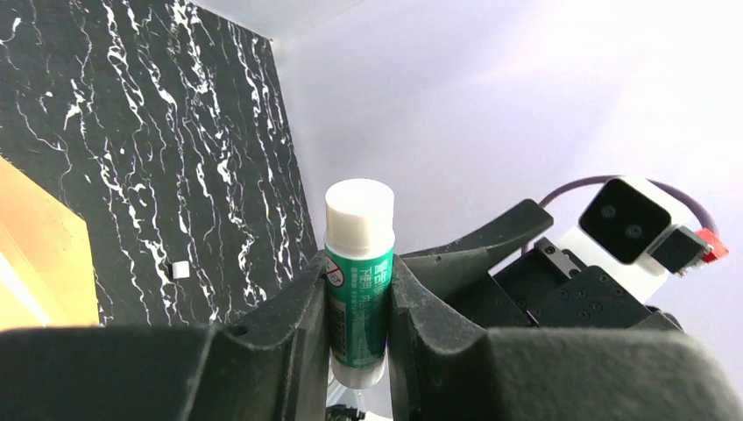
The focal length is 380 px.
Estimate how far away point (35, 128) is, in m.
0.386
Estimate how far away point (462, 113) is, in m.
0.731
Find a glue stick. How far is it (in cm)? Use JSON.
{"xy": [359, 263], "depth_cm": 9.9}
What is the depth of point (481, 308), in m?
0.225
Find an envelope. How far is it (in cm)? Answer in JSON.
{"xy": [39, 263], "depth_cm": 36.5}
